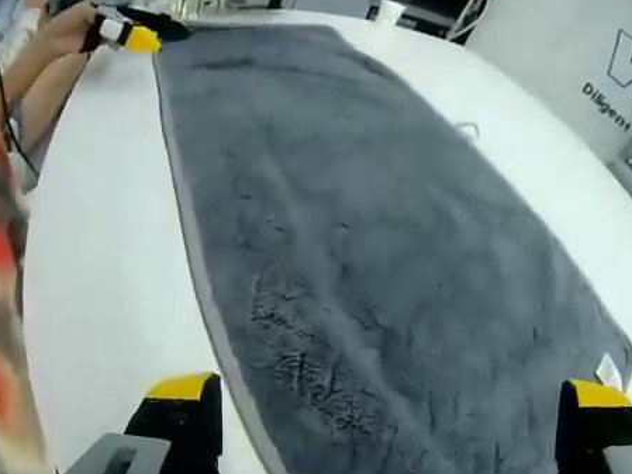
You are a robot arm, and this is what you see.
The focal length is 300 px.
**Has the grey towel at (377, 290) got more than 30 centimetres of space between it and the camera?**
No

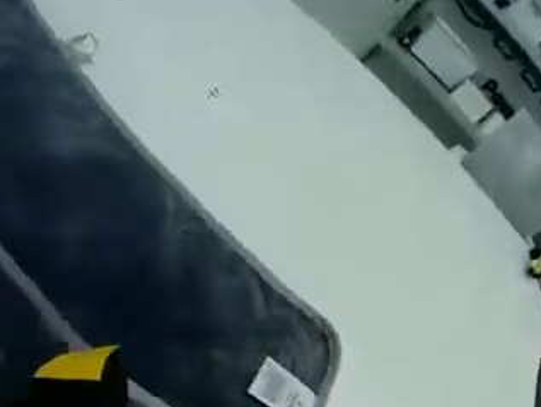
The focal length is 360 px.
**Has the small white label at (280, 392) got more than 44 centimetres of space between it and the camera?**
No

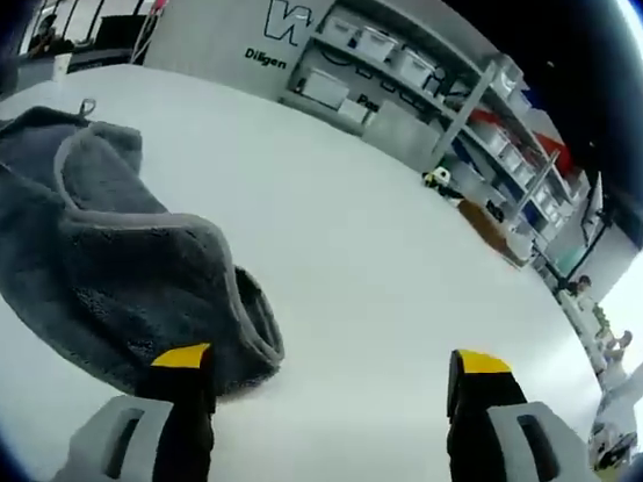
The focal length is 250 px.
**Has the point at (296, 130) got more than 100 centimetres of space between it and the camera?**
No

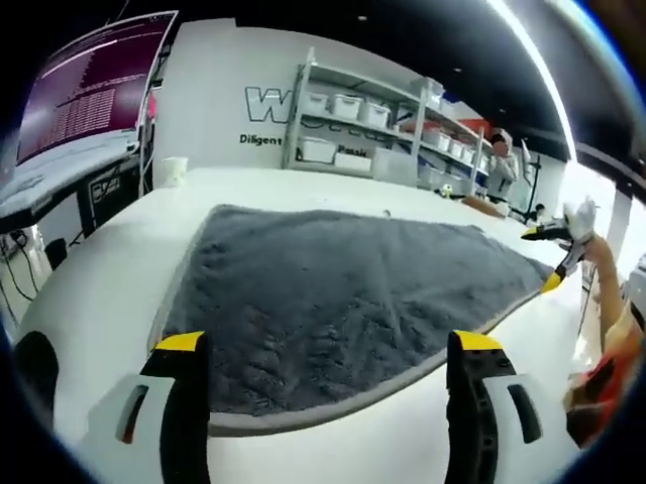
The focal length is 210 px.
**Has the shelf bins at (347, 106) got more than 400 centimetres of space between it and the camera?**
No

